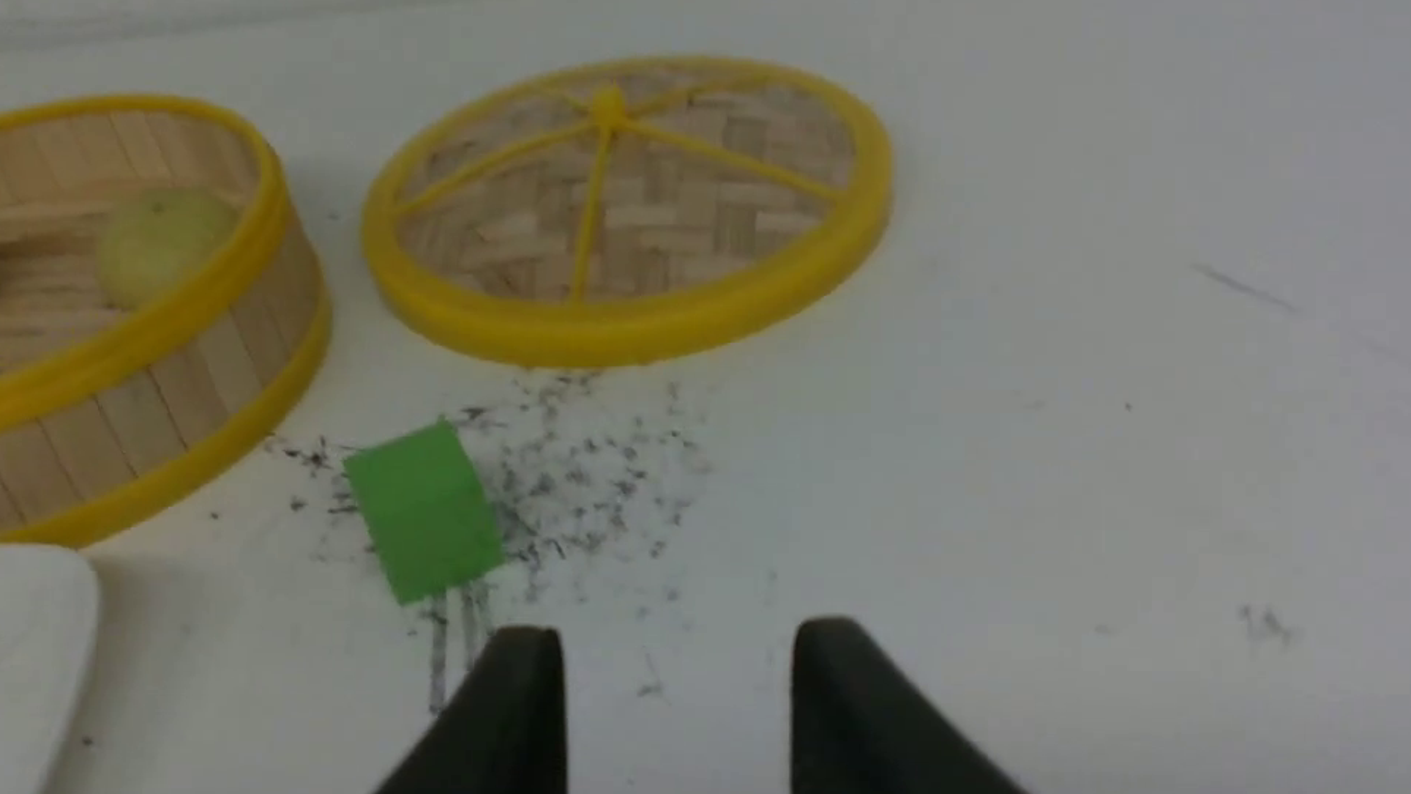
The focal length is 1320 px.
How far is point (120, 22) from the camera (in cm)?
81.0
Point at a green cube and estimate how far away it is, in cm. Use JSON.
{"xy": [417, 488], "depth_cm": 38.9}
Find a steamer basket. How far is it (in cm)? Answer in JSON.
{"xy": [131, 400], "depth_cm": 42.8}
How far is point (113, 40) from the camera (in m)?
0.81
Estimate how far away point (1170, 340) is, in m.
0.44
